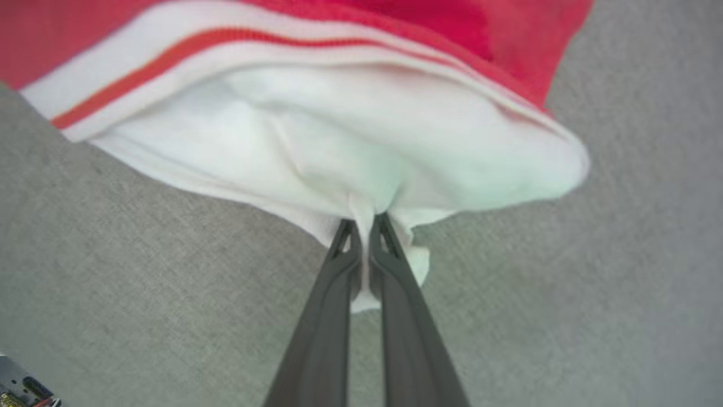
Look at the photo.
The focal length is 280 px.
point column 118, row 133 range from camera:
0.09 m.
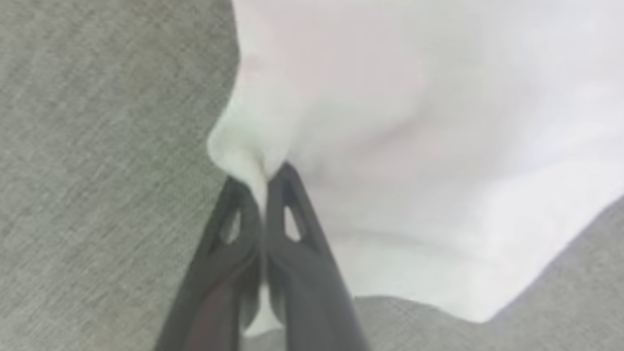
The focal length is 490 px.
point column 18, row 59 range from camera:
0.10 m.
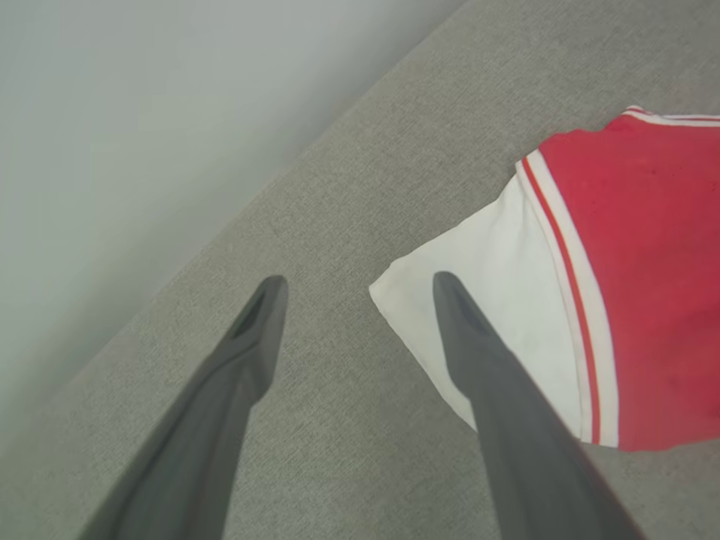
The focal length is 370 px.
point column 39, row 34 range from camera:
0.23 m.
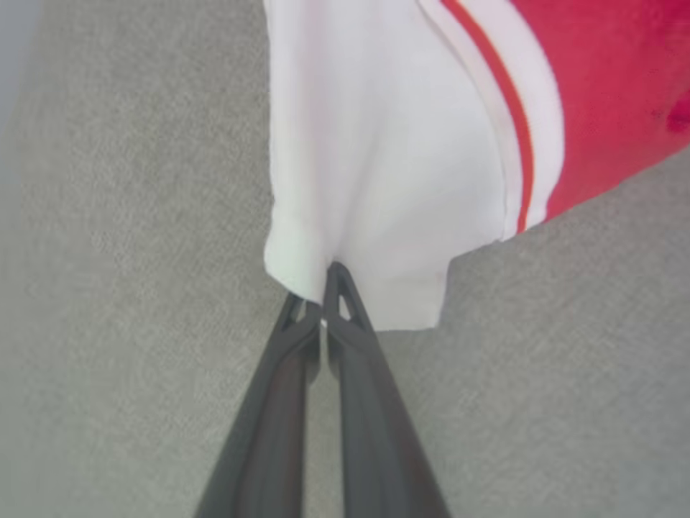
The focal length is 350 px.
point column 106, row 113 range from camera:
0.17 m.
